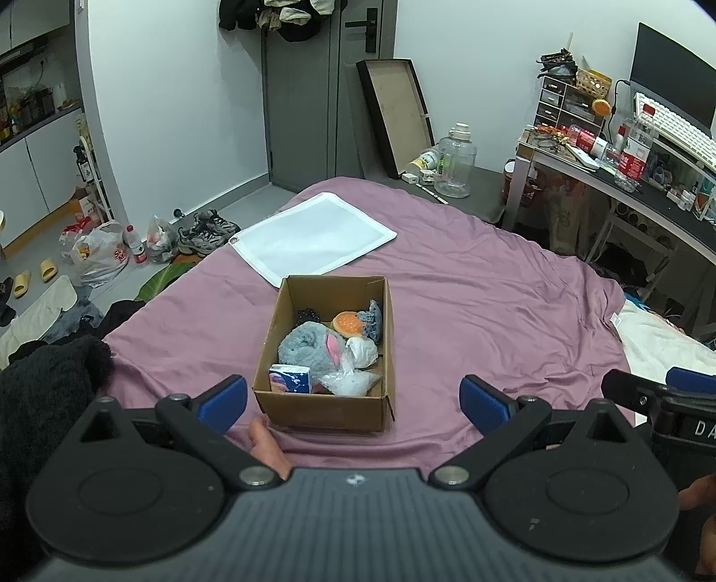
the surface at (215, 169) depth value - 1.51 meters
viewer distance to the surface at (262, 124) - 1.61 meters
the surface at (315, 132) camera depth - 1.50 meters
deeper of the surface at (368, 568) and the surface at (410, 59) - The surface at (410, 59)
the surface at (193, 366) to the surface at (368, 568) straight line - 0.51 meters
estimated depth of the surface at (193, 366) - 0.47 meters
